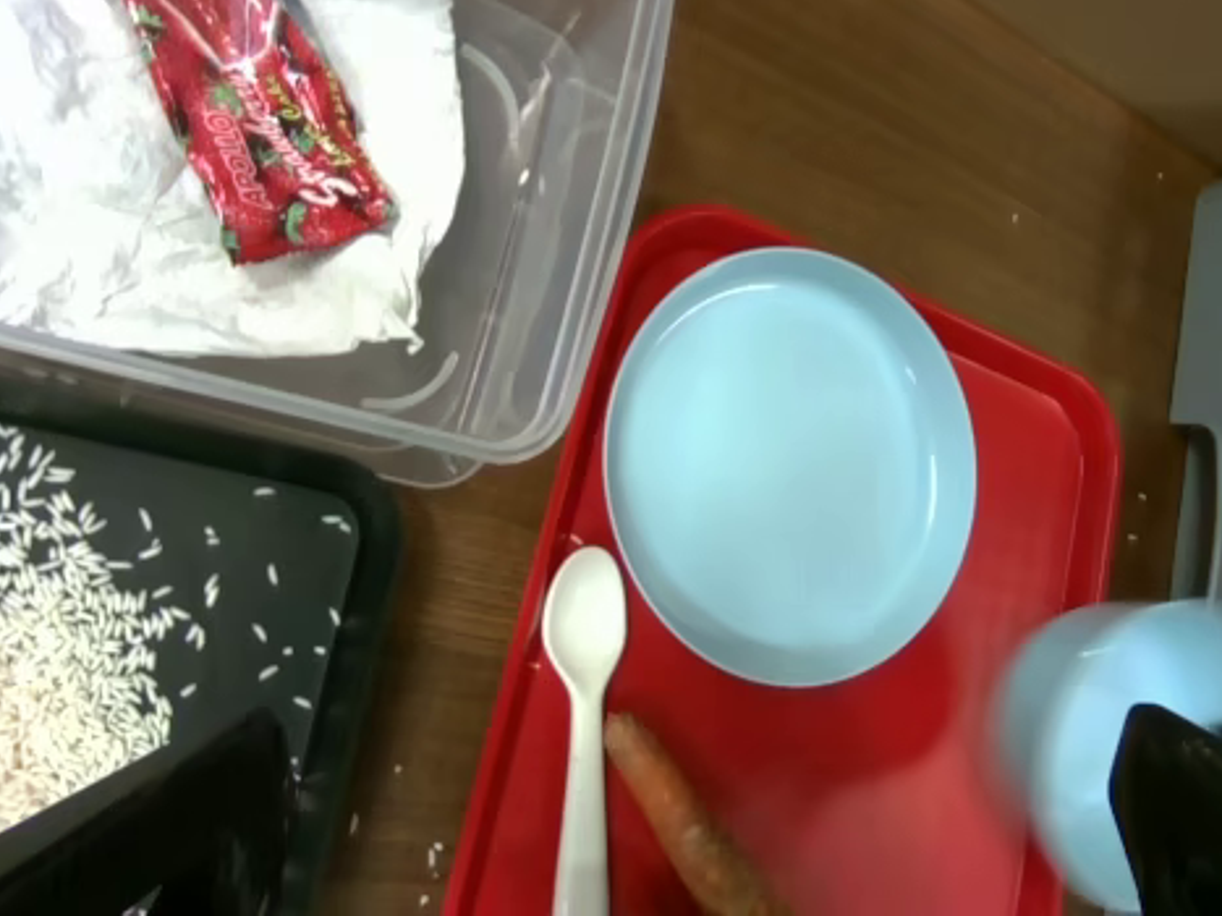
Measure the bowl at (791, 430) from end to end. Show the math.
Real size ≈ 18.6 cm
Edges: (788, 249), (788, 687)
Apparent size = 687 - 249 = 438 px
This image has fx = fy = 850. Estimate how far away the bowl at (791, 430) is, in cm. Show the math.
Depth = focal length × real size / apparent size = 850 × 18.6 / 438 = 36.1 cm
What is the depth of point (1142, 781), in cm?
9.0
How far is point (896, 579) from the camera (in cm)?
39.4
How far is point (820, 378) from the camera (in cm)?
38.8
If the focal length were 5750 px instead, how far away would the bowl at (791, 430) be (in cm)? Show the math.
Depth = focal length × real size / apparent size = 5750 × 18.6 / 438 = 244.2 cm
